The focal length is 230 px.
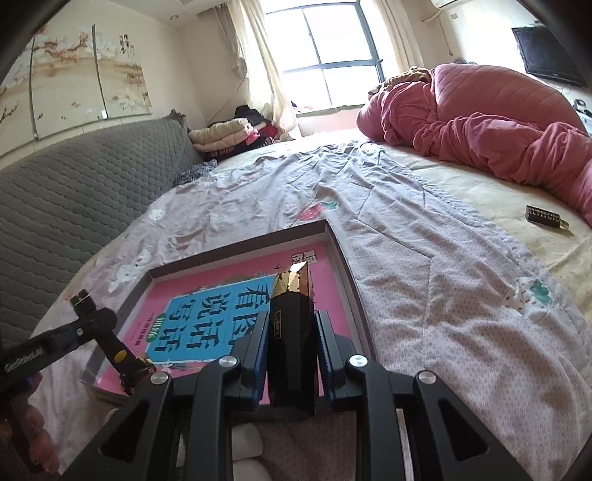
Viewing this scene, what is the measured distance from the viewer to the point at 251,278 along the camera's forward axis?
0.912ft

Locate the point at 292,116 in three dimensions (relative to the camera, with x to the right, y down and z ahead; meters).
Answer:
(-0.035, -1.417, 2.338)

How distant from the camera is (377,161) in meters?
0.566

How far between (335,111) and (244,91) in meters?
1.126

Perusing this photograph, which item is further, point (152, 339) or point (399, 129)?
point (399, 129)

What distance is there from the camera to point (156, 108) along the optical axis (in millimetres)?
1530

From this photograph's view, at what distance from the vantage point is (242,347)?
0.086m

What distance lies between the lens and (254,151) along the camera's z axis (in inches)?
64.08

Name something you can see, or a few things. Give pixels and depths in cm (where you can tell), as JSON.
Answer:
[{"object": "pink quilt", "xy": [501, 121]}, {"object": "black-and-gold box", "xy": [290, 326], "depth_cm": 10.4}, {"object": "blossom wall painting", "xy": [76, 69]}, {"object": "grey quilted headboard", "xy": [72, 192]}]

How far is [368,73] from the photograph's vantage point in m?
2.699

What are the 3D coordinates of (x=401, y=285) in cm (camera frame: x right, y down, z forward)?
(10.4, 4.3, 20.6)

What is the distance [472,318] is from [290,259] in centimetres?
22.1

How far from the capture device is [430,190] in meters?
0.382

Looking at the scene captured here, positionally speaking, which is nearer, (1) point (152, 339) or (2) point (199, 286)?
(1) point (152, 339)

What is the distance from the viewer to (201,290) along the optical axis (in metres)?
0.285

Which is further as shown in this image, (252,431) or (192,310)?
(192,310)

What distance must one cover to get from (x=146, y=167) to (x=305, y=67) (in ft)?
9.476

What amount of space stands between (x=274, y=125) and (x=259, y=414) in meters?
2.648
